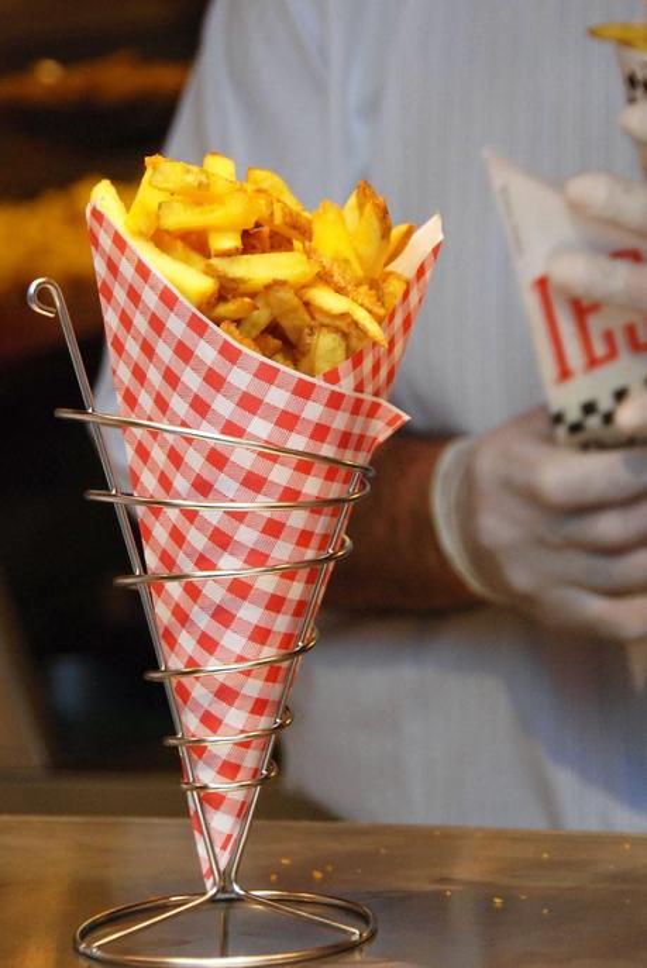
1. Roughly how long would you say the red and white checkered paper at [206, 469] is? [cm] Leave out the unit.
24.0
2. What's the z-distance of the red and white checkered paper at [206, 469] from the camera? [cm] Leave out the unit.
77.7
